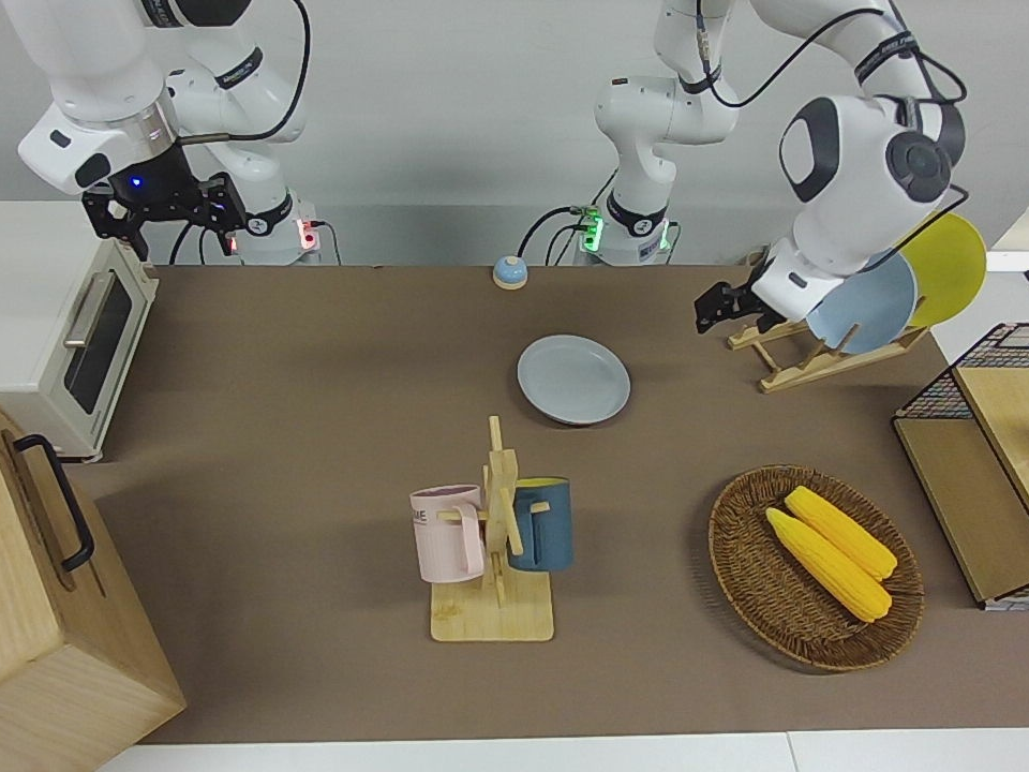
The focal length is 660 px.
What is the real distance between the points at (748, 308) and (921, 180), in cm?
26.0
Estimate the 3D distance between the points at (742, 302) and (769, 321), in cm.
10.2
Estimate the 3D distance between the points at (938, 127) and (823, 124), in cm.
12.3
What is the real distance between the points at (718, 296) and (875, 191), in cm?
23.2
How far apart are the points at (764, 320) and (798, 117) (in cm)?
29.9
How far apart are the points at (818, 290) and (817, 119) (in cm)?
17.7
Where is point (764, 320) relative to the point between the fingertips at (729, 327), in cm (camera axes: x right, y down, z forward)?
4.5, -1.0, -1.1
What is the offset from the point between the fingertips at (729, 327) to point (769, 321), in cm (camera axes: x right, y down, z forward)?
4.6, -0.7, -2.1
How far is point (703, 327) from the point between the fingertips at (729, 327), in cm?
5.3
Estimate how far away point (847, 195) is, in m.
0.648
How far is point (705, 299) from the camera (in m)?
0.856
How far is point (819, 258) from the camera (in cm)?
70.7
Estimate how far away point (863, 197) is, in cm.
63.3
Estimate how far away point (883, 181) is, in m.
0.613
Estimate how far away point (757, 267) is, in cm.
80.9
